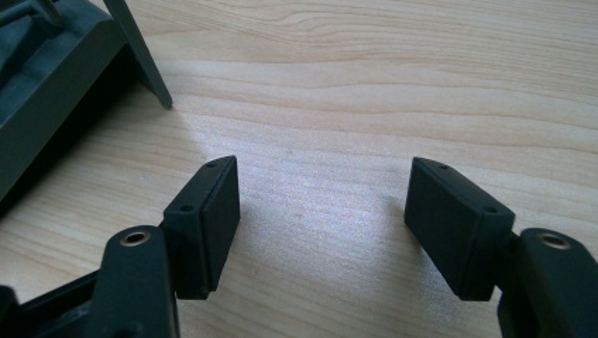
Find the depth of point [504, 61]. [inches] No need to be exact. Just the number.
6

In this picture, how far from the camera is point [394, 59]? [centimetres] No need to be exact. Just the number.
14

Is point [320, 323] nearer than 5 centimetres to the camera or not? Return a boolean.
false

